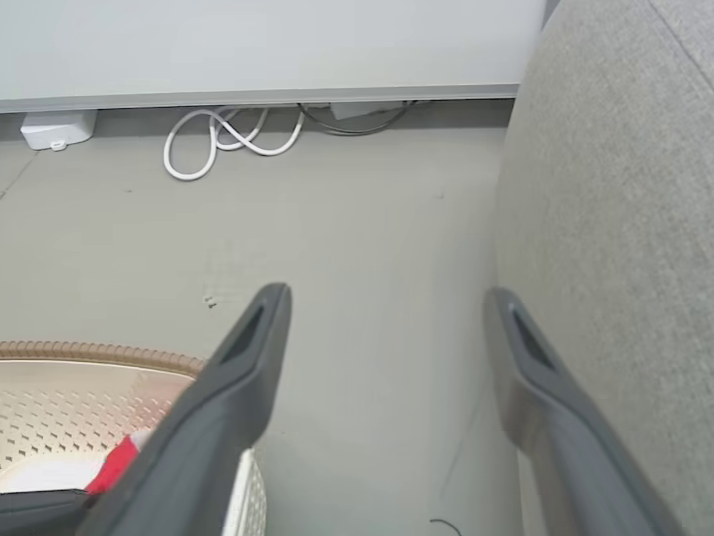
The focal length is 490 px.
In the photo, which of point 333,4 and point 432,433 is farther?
point 333,4

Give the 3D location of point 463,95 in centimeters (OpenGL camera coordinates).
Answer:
(14.4, 23.3, -65.1)

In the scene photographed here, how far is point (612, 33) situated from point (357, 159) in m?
0.472

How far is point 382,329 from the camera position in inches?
19.77

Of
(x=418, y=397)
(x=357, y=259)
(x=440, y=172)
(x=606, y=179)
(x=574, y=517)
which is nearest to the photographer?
(x=574, y=517)

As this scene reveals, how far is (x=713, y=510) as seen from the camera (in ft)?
0.371

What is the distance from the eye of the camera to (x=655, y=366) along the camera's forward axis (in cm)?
14.4

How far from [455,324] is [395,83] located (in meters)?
0.341

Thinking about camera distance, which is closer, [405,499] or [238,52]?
[405,499]

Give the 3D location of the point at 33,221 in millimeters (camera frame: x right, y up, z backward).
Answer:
(-419, 60, -652)

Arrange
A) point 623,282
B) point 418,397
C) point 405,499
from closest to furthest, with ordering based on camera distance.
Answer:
1. point 623,282
2. point 405,499
3. point 418,397

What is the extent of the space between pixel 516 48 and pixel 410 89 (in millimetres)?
143

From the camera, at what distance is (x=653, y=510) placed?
2.28 inches

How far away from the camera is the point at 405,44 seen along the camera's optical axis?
0.604 m

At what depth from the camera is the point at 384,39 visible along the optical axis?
0.600 m

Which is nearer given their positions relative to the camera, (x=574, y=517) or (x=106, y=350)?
(x=574, y=517)

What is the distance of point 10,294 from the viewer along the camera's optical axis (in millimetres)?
574

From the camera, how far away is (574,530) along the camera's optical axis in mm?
60

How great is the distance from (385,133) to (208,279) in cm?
33.4

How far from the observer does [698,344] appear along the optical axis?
0.131 metres

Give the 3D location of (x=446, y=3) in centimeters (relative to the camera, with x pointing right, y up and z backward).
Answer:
(10.4, 30.8, -56.2)

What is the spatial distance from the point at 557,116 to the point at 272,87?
48.7 centimetres

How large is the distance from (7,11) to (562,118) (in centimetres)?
67.9
